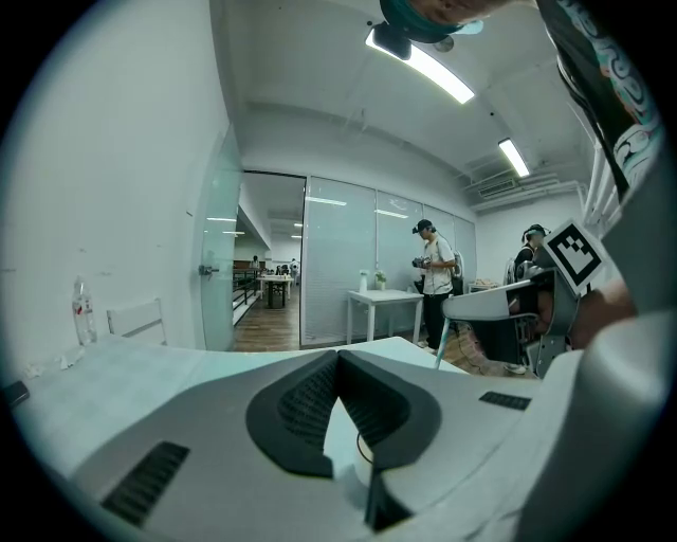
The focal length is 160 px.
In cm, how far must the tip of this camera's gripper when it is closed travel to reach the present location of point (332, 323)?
213.9

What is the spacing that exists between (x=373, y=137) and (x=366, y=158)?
0.586 m

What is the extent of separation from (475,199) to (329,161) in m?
4.322

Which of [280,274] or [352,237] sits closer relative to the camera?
[352,237]

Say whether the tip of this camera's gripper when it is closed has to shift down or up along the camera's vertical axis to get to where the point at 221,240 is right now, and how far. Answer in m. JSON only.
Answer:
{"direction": "up", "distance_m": 0.341}

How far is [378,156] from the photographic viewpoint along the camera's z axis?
240.6cm

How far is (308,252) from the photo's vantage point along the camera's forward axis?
6.645 feet

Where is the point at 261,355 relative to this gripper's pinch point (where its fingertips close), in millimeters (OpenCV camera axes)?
(-246, 213, 329)

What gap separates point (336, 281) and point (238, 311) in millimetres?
2308

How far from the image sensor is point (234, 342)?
1697 millimetres

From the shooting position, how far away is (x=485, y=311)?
0.125 metres

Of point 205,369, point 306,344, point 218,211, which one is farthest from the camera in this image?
point 306,344

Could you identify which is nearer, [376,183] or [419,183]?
[376,183]

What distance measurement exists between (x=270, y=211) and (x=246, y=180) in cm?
91.5

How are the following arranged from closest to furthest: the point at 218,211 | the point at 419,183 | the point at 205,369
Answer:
the point at 205,369, the point at 218,211, the point at 419,183

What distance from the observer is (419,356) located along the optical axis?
1.545 ft

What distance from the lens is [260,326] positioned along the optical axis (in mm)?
2540

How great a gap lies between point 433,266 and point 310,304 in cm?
161.4

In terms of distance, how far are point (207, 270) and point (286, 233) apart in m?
2.685

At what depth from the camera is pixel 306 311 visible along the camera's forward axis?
2.024m

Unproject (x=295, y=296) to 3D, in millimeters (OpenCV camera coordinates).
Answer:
(-1171, 737, 4302)

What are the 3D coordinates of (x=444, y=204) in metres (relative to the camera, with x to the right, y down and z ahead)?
(2.355, -1.448, 2.995)

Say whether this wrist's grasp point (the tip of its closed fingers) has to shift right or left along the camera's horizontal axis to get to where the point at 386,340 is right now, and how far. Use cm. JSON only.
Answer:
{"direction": "right", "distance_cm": 18.9}

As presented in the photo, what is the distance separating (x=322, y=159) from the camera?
207.4 centimetres

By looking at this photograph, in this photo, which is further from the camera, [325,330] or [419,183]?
[419,183]

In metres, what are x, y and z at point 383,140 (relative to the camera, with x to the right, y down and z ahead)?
(0.852, -2.444, 2.448)

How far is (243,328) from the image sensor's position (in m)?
2.342
